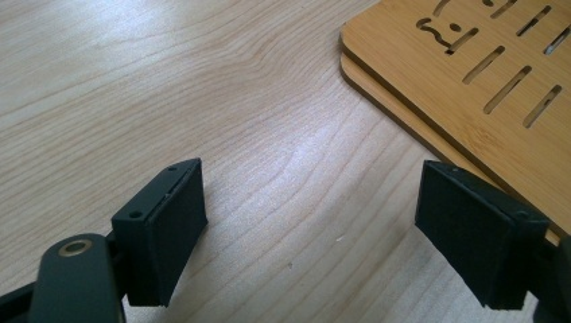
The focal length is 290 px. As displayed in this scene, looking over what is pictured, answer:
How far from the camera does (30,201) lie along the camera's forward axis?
0.332ft

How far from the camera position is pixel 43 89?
0.392 ft

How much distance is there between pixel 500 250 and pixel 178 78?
125mm

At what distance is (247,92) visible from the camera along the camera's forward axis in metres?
0.13

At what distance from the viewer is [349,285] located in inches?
3.84

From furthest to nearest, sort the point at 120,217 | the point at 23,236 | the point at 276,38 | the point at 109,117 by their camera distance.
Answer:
the point at 276,38 > the point at 109,117 > the point at 23,236 > the point at 120,217

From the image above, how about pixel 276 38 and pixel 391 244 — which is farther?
pixel 276 38

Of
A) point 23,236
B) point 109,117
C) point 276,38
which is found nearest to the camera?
point 23,236

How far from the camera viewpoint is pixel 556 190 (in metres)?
0.11

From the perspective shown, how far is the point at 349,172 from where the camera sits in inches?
4.50

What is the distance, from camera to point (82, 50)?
0.13m

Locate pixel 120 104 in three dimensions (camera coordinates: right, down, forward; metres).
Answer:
(-0.068, -0.024, 0.119)

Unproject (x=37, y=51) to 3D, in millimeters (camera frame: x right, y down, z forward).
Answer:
(-109, -48, 127)

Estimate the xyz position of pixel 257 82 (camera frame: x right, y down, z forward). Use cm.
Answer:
(-1.2, -3.5, 12.9)

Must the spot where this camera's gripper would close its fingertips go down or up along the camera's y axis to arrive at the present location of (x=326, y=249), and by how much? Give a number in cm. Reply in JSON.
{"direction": "down", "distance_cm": 2.3}

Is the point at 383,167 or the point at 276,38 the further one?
the point at 276,38

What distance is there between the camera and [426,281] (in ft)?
0.33

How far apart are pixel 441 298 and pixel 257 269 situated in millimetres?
62

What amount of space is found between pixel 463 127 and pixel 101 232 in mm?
142

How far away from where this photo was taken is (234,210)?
10.5cm

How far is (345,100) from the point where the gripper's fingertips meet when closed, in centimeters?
4.1

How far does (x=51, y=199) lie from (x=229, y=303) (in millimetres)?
72

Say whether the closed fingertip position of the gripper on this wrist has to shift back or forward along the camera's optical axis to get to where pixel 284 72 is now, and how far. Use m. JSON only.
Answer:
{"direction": "forward", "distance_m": 0.019}

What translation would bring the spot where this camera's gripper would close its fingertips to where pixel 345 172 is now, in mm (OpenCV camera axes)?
(14, -3, 1)

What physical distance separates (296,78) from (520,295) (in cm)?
10.6

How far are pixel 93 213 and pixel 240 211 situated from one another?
0.05 m

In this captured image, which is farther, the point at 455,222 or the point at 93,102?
the point at 93,102
